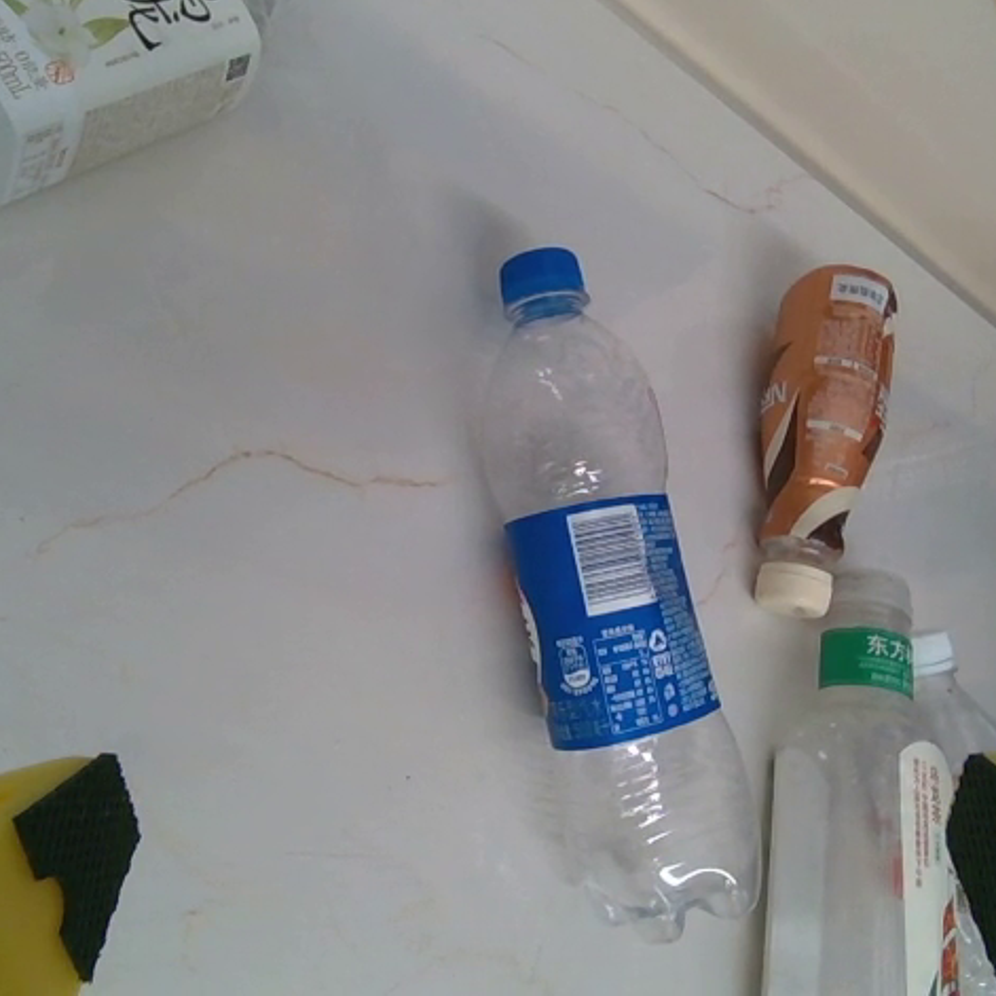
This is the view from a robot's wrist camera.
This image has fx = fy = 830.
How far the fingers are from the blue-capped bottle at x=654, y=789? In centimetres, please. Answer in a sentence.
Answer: The straight-line distance between the gripper tips and the blue-capped bottle at x=654, y=789 is 18.1 cm.
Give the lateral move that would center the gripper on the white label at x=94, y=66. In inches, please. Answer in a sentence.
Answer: Relative to the jaws, the side-to-side position of the white label at x=94, y=66 is 4.3 in left.
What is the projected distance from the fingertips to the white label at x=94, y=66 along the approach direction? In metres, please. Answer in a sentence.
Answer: The forward distance from the fingertips along the gripper's axis to the white label at x=94, y=66 is 0.161 m.
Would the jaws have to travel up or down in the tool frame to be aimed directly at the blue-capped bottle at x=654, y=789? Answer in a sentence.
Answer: For pointing at the blue-capped bottle at x=654, y=789, the required vertical shift in the gripper's frame is down.
